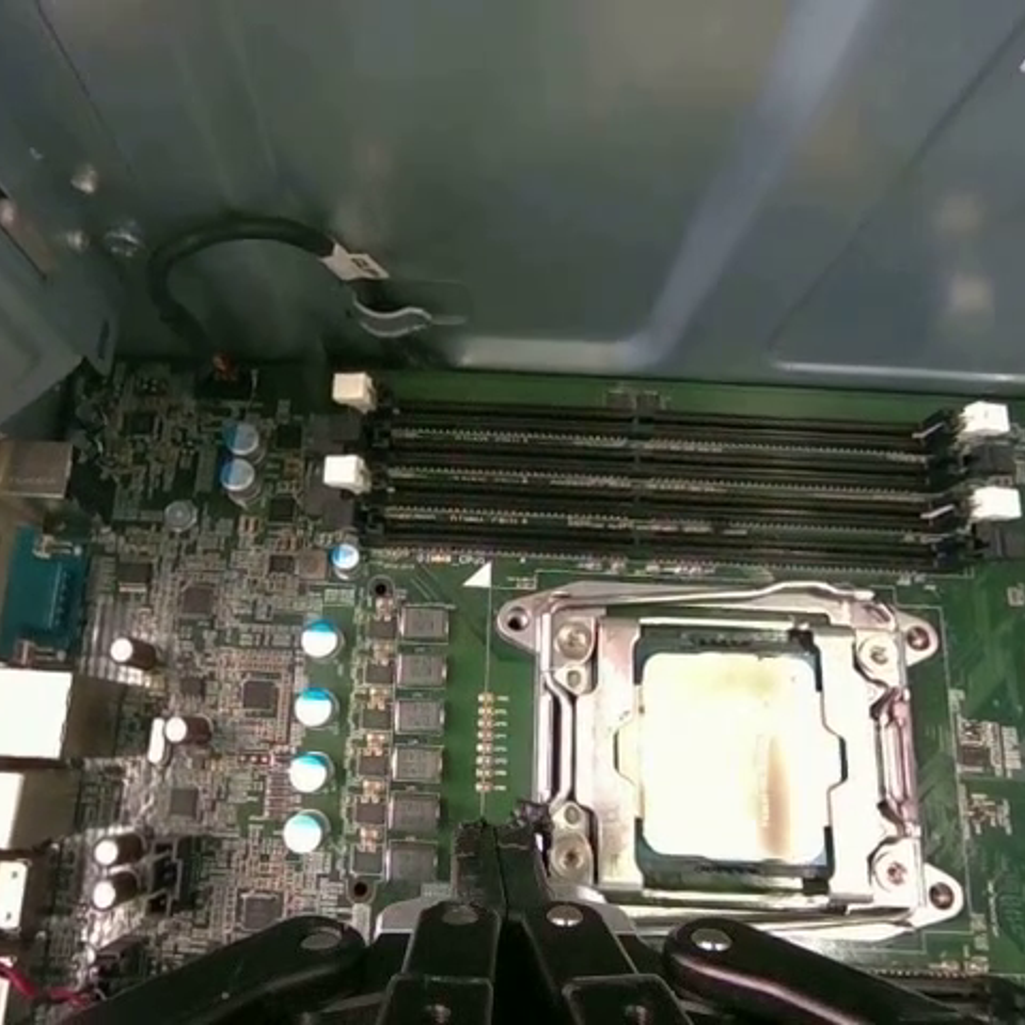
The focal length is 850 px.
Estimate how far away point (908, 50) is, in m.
0.116
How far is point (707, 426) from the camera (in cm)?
21.0
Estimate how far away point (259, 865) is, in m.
0.186
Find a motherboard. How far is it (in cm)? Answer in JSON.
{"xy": [359, 609], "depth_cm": 20.0}
